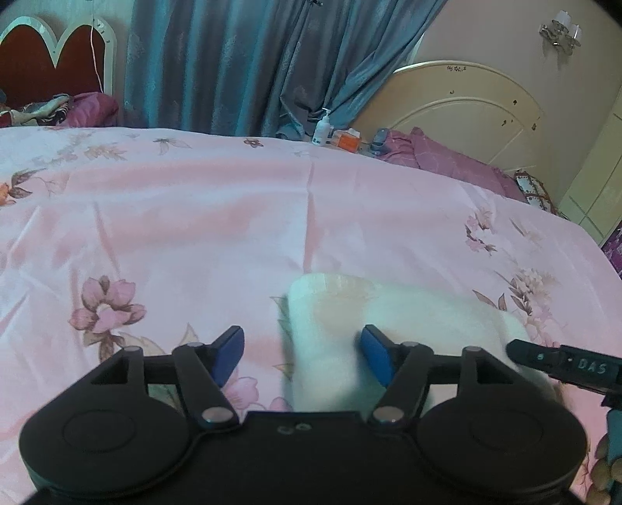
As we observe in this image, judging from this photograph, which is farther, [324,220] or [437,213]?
[437,213]

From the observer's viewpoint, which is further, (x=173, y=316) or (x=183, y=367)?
(x=173, y=316)

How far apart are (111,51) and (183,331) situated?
152.3 cm

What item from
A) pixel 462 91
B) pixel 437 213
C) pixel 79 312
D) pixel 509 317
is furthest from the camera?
pixel 462 91

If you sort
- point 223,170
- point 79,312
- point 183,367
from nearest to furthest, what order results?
point 183,367 < point 79,312 < point 223,170

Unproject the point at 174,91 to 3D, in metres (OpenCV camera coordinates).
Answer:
(-0.600, -0.792, 1.065)

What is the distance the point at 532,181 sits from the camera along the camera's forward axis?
1513 mm

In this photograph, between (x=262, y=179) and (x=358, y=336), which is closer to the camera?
(x=358, y=336)

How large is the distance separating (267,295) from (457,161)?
153.1cm

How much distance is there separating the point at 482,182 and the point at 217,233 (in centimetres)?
153.1

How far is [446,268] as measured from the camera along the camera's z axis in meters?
0.260

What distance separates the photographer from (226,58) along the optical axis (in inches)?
39.90

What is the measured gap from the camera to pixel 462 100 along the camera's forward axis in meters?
1.209

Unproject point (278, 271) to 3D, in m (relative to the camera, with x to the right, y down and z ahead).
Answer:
(-0.018, 0.006, 0.202)

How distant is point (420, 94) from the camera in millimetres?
1207

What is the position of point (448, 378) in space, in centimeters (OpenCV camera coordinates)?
(5.1, 4.1, 8.8)

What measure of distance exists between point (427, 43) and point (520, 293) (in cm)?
138.3

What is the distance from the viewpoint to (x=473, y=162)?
140.5 cm

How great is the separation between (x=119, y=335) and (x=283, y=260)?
12.4 cm

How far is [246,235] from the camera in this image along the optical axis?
0.707ft

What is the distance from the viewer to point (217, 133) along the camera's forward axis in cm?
127.1

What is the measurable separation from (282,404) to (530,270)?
0.366 m

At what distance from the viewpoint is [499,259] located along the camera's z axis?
300 millimetres
